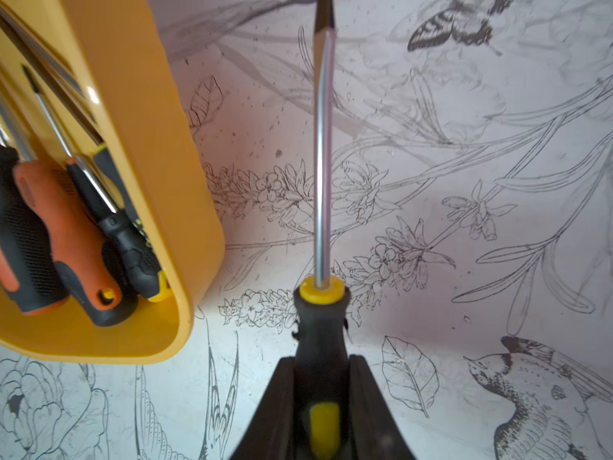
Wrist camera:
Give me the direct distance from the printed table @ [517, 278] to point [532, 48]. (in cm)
15.5 cm.
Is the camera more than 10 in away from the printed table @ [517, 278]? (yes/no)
No.
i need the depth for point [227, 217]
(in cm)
20.6 cm.
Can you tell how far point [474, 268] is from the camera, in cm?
16.6 cm.
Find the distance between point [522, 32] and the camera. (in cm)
17.8 cm.
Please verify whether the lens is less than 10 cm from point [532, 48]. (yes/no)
No.
